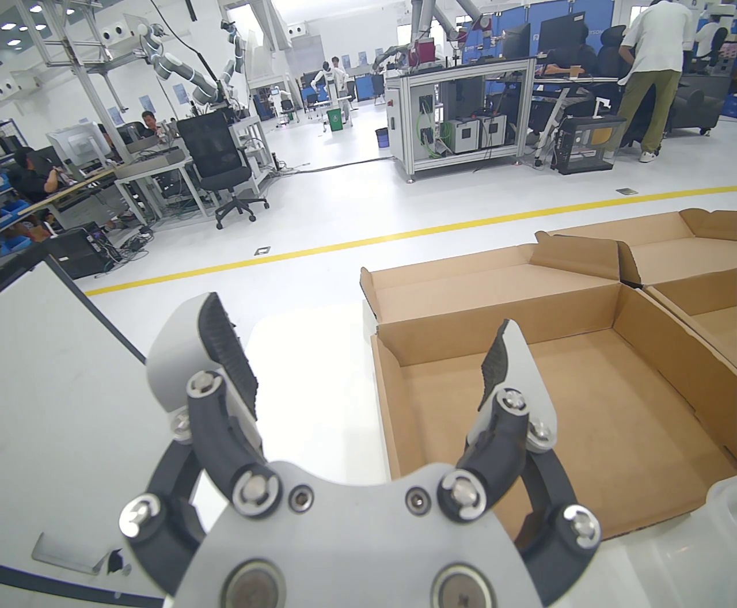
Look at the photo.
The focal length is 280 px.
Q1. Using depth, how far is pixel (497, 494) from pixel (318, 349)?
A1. About 38 centimetres

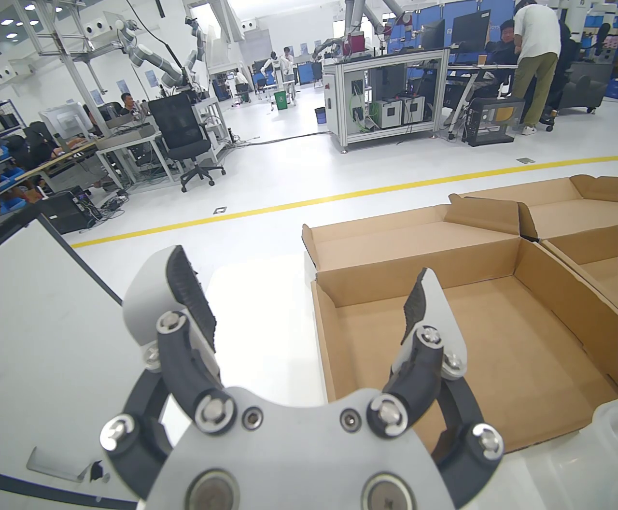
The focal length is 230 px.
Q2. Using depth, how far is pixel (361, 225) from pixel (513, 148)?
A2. About 299 centimetres

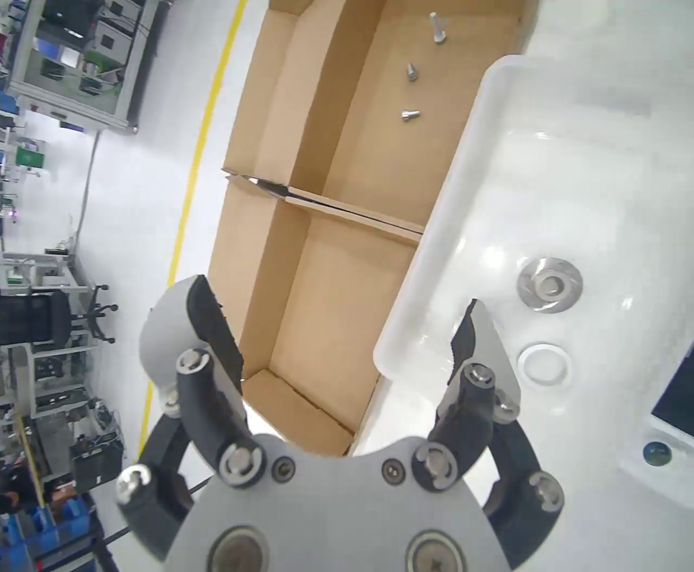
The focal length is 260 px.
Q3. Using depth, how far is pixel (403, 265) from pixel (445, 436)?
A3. About 29 centimetres

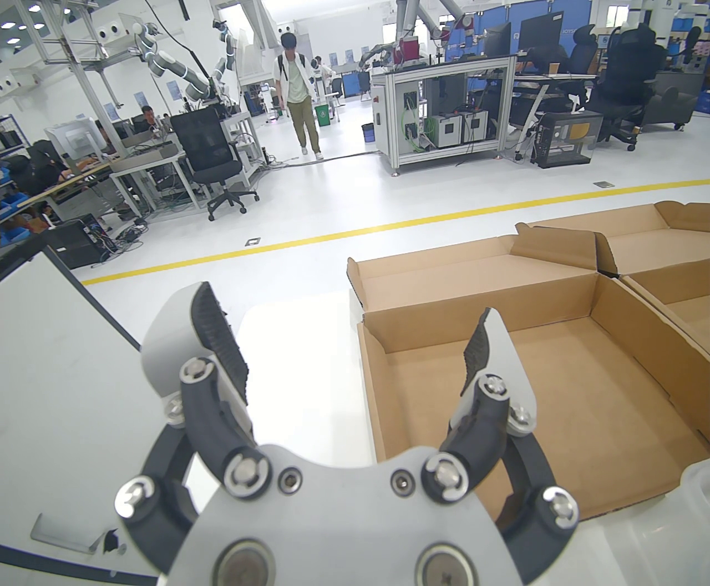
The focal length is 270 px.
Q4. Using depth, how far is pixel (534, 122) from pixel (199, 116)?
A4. About 361 centimetres

